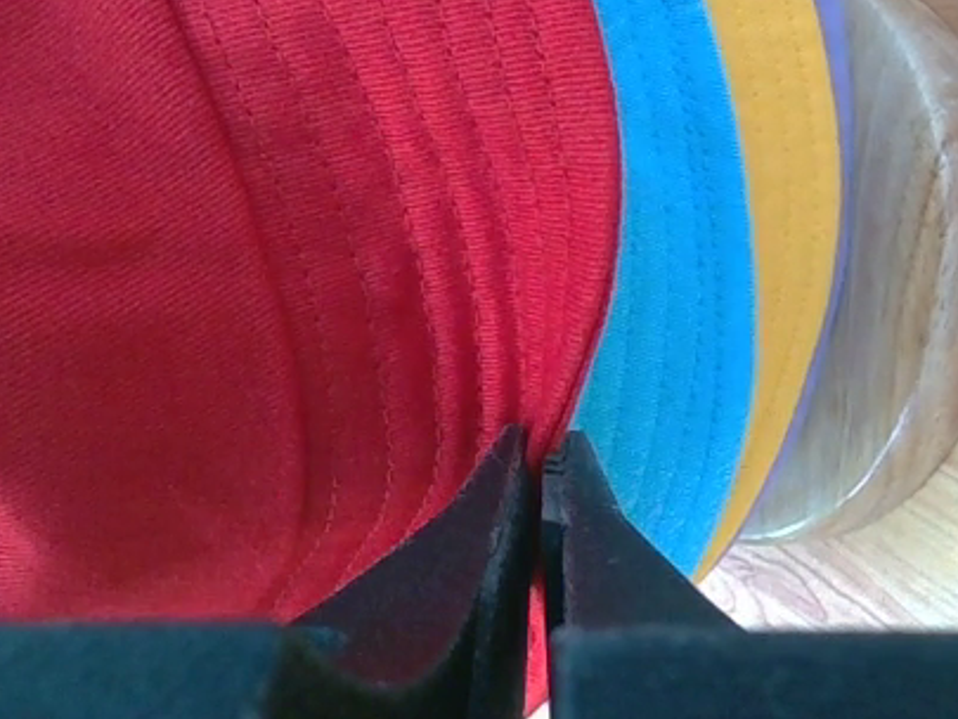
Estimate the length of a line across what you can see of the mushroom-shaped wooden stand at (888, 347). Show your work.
Actual span ≈ 12.1 cm
Opposite edges: (855, 529), (948, 27)
Apparent span = √((948 − 855)² + (529 − 27)²) = 511 px
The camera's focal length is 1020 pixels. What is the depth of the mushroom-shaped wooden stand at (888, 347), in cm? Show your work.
Distance from the camera = focal length × actual span / apparent span = 1020 × 12.1 / 511 = 24.2 cm
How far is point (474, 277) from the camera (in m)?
0.14
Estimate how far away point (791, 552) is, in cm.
27.8
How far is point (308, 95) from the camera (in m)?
0.14
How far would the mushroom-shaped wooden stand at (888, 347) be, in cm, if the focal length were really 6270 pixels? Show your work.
Distance from the camera = focal length × actual span / apparent span = 6270 × 12.1 / 511 = 148.5 cm
